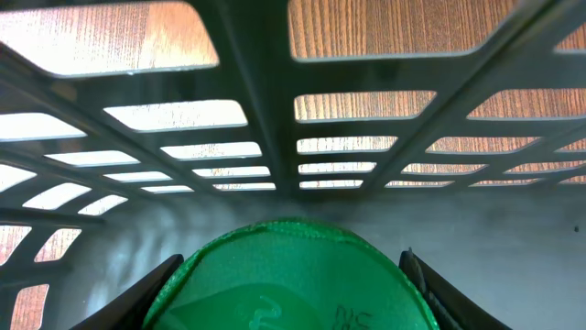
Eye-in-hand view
Work out how far the surface at (201, 269) is from the surface at (406, 269).
roughly 5.2 cm
Depth ordering question: the surface at (205, 131) in front of the surface at (521, 159) relative to the camera? Write 1 for yes and 0 for no.
1
What's the depth to the surface at (377, 170)?
roughly 10.2 cm
What's the range from the camera to the surface at (201, 269)?
roughly 6.5 cm
What's the range from the camera to the surface at (317, 20)?
roughly 19.8 cm
Depth reading at the surface at (131, 132)?
roughly 6.6 cm
If you measured straight from the surface at (317, 20) to the surface at (131, 132) with a ruler, what would you get?
roughly 16.9 cm
Say the depth of the surface at (406, 269).
roughly 7.9 cm
